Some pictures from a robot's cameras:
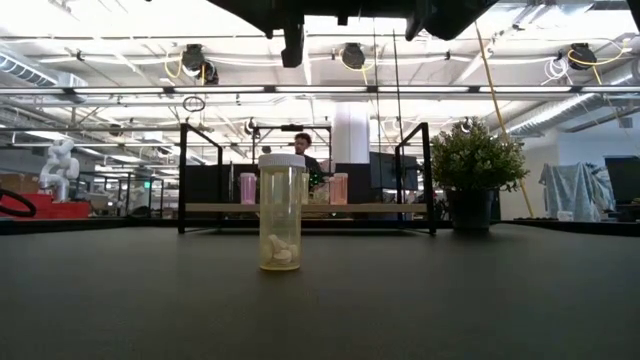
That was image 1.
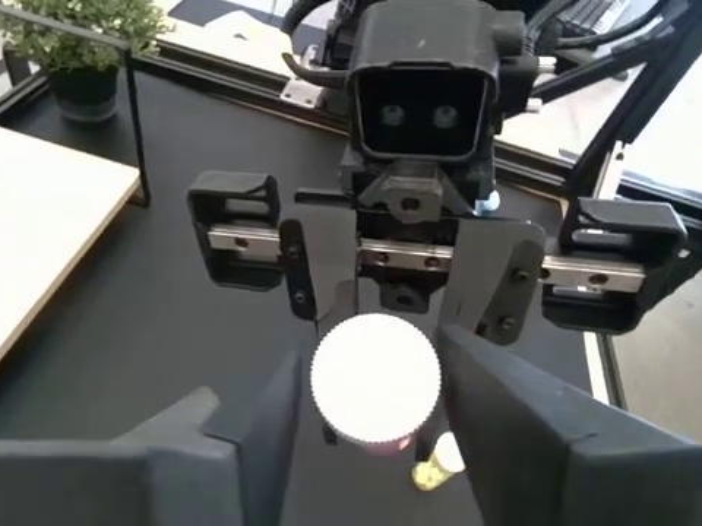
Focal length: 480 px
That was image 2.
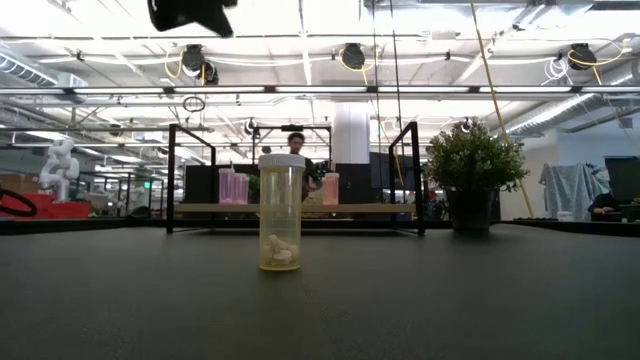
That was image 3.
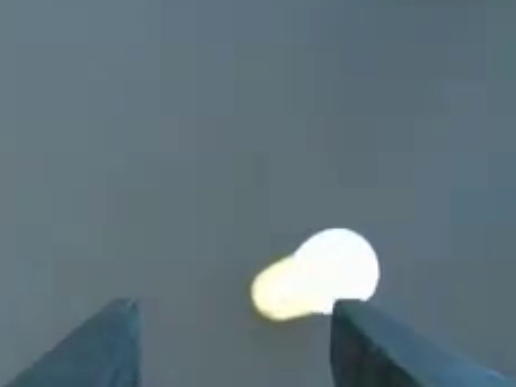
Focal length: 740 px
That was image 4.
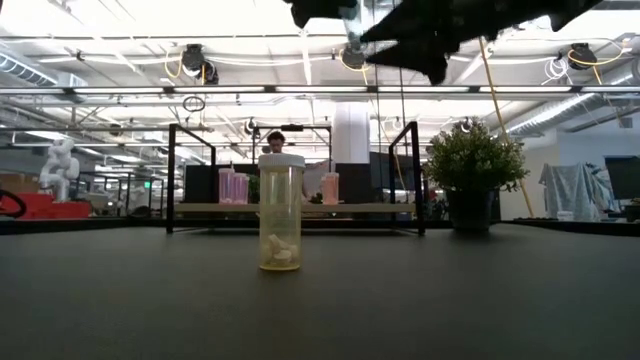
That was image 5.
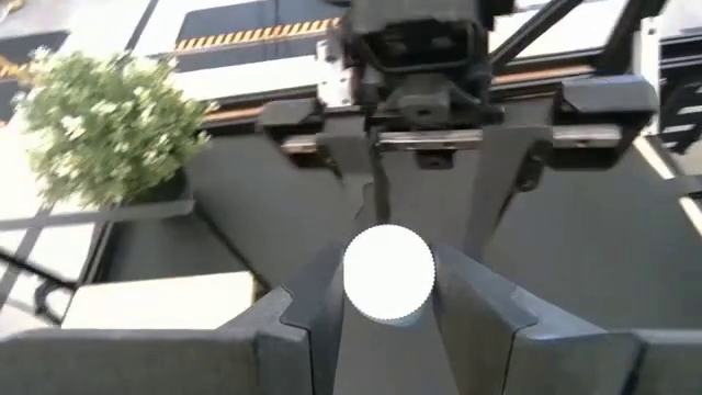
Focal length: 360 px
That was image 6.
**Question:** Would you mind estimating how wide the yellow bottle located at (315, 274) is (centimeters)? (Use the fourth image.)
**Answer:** 2.6 centimeters

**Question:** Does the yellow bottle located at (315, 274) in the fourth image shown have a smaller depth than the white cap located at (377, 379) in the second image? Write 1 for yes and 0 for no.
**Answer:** 0

